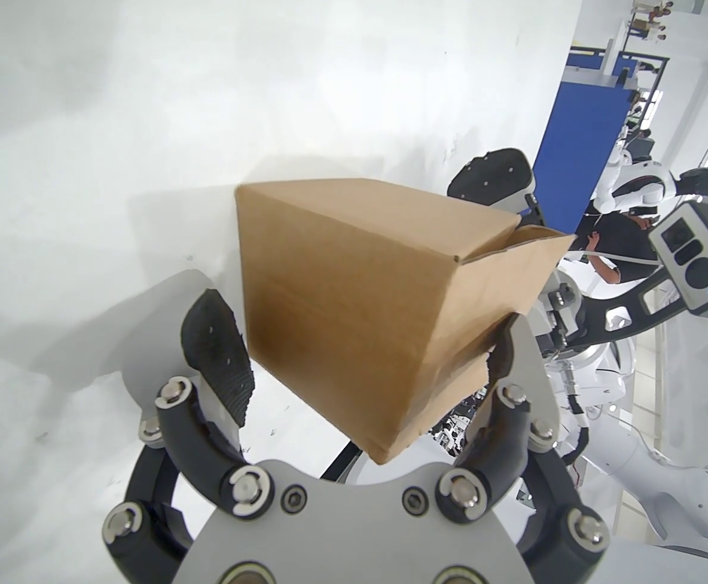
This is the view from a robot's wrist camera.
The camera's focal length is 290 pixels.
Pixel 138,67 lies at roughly 6.5 cm from the camera.
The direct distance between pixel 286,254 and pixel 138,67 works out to 5.9 cm.
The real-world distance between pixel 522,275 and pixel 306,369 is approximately 8.6 cm.
